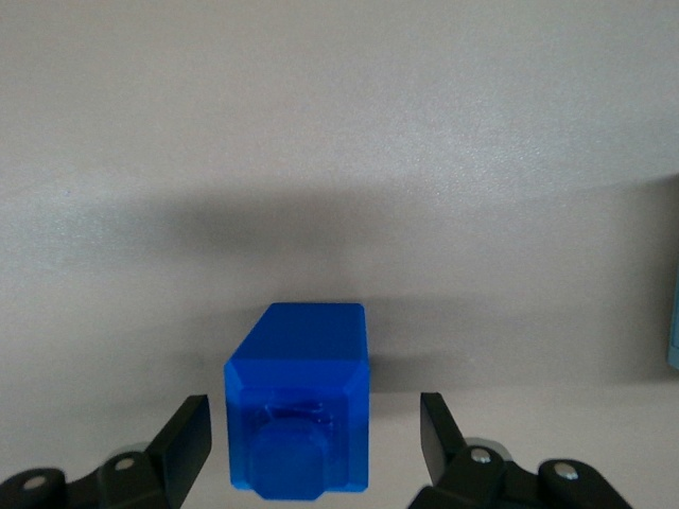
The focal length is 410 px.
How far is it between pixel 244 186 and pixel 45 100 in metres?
0.096

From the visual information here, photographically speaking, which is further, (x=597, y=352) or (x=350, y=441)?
(x=597, y=352)

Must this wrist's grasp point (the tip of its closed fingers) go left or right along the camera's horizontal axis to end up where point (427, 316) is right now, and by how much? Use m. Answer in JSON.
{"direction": "right", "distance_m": 0.048}

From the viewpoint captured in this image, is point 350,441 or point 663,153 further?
point 663,153

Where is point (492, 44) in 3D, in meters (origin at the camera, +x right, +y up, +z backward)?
(0.063, 0.090, -0.172)

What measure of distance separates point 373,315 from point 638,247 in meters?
0.123

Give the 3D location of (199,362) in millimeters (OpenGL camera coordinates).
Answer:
(-70, -52, -197)

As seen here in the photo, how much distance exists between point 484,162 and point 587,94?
2.04 inches

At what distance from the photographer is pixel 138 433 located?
8.01 inches

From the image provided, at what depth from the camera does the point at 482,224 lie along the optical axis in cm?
18.4

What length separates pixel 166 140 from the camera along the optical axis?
182 millimetres

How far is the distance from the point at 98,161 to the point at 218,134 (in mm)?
57

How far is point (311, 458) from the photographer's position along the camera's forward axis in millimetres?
118

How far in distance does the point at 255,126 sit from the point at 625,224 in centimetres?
17.1

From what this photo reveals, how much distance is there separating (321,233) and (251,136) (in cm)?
5.3

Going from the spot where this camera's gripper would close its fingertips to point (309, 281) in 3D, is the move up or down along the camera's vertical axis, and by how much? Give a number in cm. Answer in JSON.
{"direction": "up", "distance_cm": 4.1}

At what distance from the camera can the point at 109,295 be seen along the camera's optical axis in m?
0.193

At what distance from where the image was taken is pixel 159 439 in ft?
0.371

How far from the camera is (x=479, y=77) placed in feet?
0.573

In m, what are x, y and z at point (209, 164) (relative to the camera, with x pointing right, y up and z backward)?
(-0.060, 0.041, -0.183)

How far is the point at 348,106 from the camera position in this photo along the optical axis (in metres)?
0.178

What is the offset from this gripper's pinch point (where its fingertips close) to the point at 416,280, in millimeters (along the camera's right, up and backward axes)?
(43, 42, -33)

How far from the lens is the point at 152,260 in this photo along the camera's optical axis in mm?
190

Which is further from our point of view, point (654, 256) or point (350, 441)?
point (654, 256)

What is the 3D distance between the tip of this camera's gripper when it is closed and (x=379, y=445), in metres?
0.067
